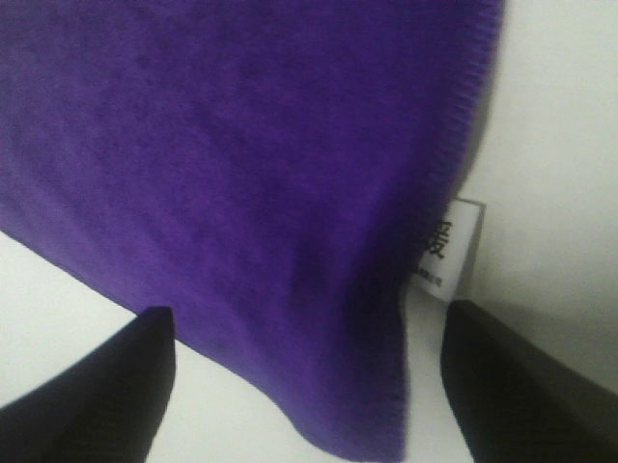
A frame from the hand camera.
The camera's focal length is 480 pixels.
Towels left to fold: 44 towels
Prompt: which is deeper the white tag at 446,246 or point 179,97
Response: Point 179,97 is deeper.

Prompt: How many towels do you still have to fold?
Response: There are 44 towels left to fold.

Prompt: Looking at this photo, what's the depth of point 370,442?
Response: Roughly 13.2cm from the viewpoint.

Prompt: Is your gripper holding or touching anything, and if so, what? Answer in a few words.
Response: Nothing that can be clearly seen.

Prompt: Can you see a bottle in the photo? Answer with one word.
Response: No

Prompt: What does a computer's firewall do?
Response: It monitors network traffic and blocks connections that aren't allowed.

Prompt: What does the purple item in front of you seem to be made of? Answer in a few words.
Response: Soft fabric.

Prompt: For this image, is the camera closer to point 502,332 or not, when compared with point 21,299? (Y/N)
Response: Y.

